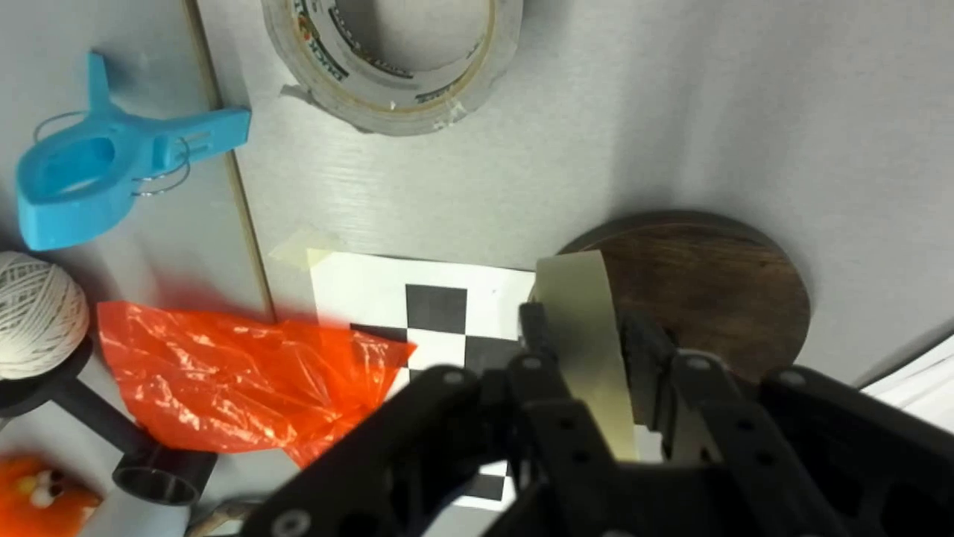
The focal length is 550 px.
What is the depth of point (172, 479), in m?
0.462
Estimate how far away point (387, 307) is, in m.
0.368
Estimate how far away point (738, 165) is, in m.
0.283
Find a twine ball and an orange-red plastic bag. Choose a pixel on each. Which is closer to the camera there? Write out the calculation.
Twine ball: at (45, 312), depth ≈ 33.8 cm
Orange-red plastic bag: at (240, 385), depth ≈ 39.3 cm
Comparison: 33.8 < 39.3
Closer: twine ball
